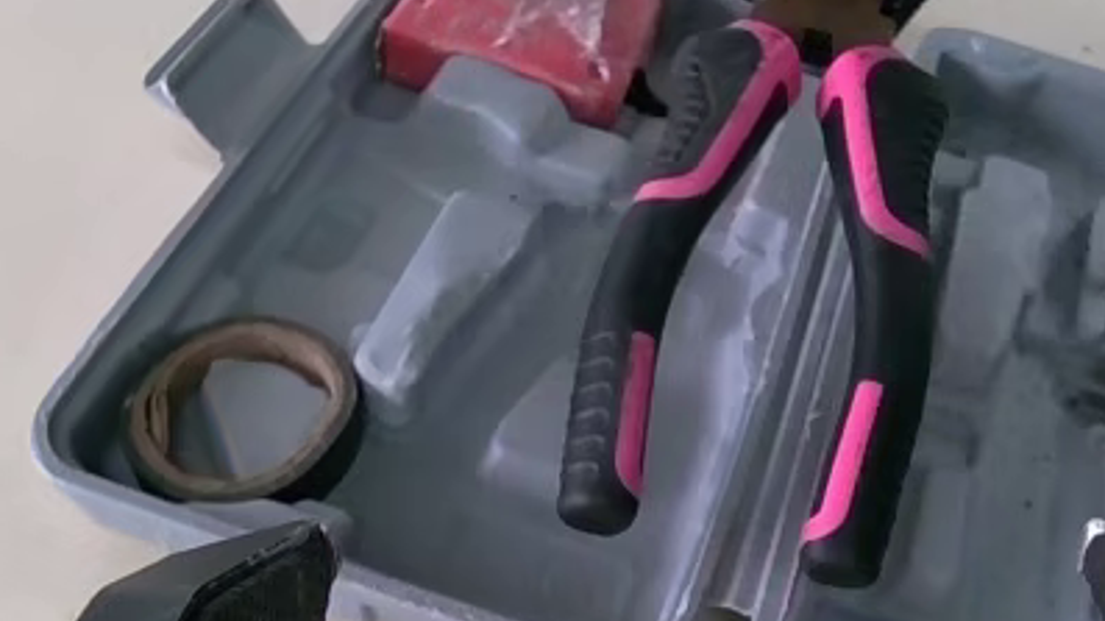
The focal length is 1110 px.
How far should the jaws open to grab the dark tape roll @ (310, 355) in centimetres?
4.2 centimetres
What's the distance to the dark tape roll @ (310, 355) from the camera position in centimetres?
21.2 centimetres
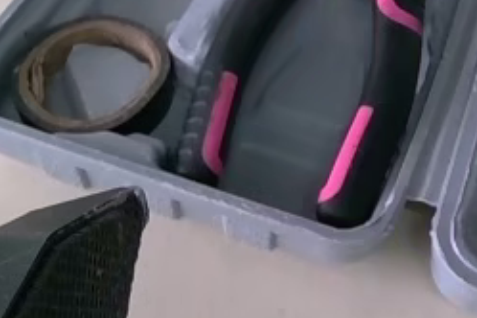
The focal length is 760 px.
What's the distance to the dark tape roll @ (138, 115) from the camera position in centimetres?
20.3 centimetres
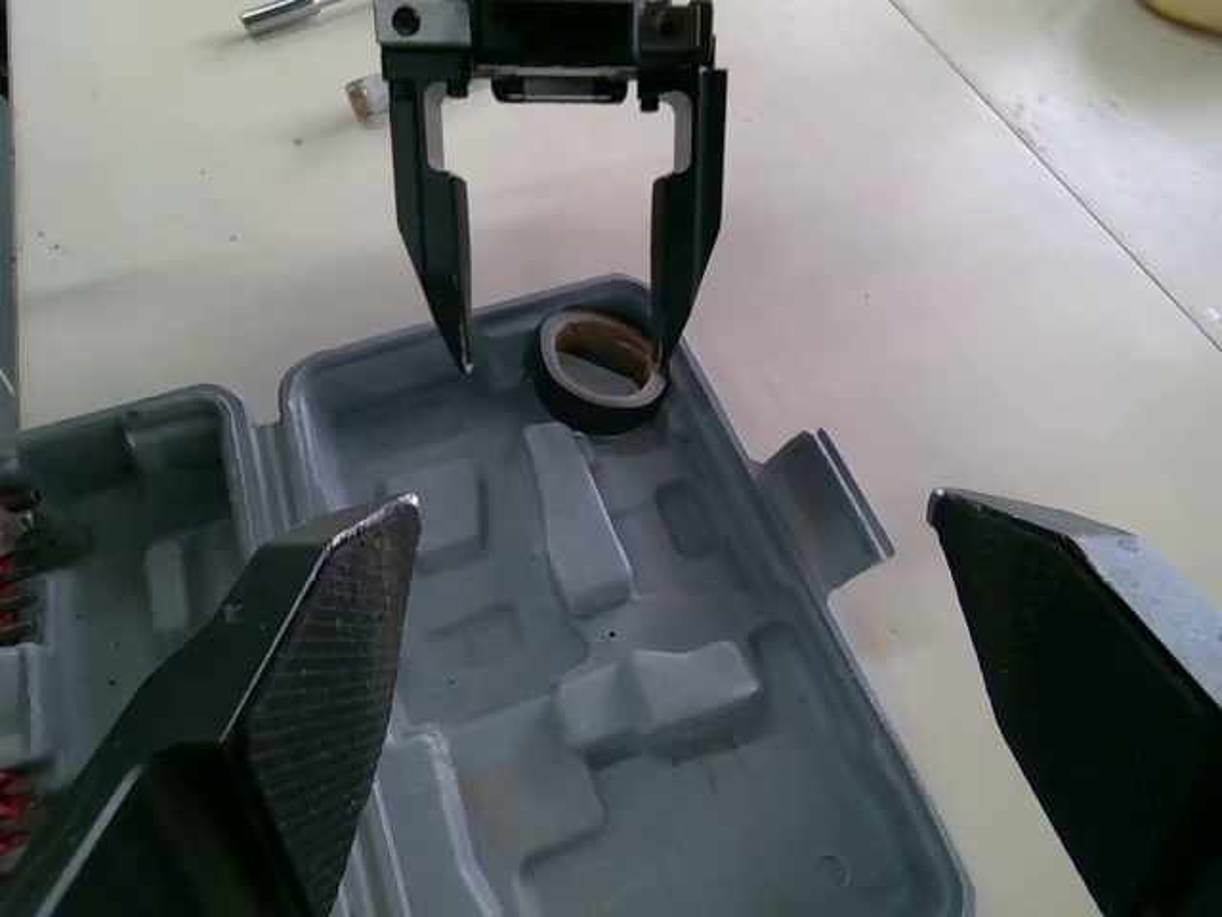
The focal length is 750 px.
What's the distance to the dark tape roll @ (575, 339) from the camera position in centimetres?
23.9 centimetres
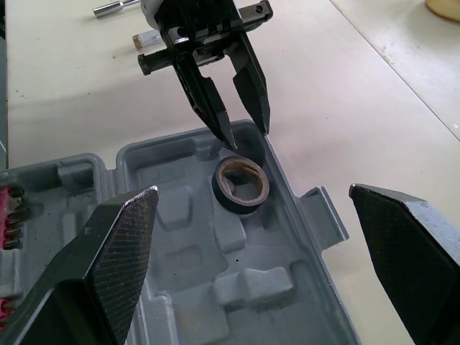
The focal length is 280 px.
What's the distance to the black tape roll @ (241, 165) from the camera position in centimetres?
21.6 centimetres
